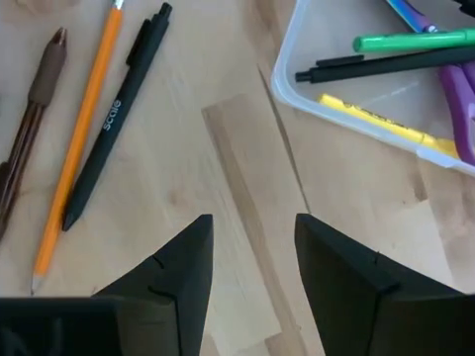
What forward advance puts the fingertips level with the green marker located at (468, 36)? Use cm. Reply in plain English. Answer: Along the gripper's pointing direction, the green marker located at (468, 36) lies ahead of the fingertips by 12.5cm.
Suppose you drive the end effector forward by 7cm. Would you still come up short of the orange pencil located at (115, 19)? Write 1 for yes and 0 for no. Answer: 1
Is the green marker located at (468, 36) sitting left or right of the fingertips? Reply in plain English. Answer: The side of the gripper that the green marker located at (468, 36) is on is the right.
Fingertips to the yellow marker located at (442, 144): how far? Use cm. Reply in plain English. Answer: From the end effector fingertips to the yellow marker located at (442, 144) it is 17.6cm.
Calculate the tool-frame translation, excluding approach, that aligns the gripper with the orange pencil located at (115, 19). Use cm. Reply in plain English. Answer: Aligning the claw with the orange pencil located at (115, 19) in the gripper's own frame takes 7.9cm left and 7.8cm up.
